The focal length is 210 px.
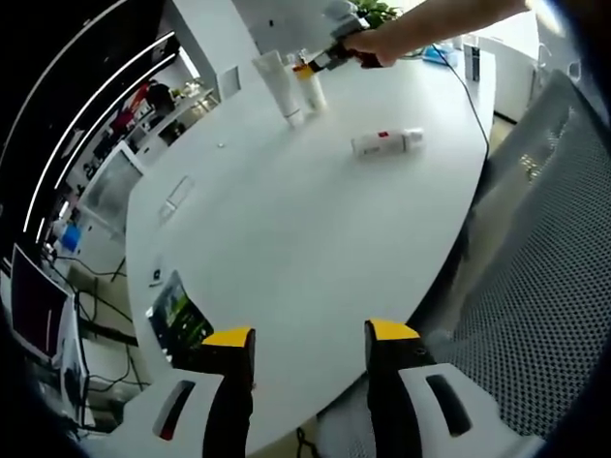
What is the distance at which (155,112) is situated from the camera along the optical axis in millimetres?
2602

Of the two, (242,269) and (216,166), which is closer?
(242,269)

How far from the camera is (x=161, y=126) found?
185.4 cm

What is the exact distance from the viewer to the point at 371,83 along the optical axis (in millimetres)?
463

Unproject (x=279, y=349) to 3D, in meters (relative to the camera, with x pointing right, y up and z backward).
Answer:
(-0.029, -0.128, -0.192)

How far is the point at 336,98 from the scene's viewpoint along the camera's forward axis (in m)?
0.456

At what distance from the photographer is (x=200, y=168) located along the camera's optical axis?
0.483 metres

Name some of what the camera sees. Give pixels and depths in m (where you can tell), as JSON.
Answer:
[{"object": "mesh chair", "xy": [549, 269]}, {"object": "monitor", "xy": [36, 308]}, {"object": "dark card", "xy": [178, 318], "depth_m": 0.251}, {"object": "white table", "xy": [288, 240], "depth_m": 0.263}, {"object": "red label", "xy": [382, 135], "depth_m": 0.271}]

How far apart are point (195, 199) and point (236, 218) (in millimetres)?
165

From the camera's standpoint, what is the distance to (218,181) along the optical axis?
0.408m

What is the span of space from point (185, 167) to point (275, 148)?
0.345 m

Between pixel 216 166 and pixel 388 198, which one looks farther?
pixel 216 166

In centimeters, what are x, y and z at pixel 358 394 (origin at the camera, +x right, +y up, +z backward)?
(4.9, -15.7, -14.3)

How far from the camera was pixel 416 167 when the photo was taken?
25.6cm

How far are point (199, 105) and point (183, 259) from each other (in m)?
4.472

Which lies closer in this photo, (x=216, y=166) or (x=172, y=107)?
(x=216, y=166)

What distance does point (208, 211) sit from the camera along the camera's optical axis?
0.361 m

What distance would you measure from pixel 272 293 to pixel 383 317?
127 millimetres
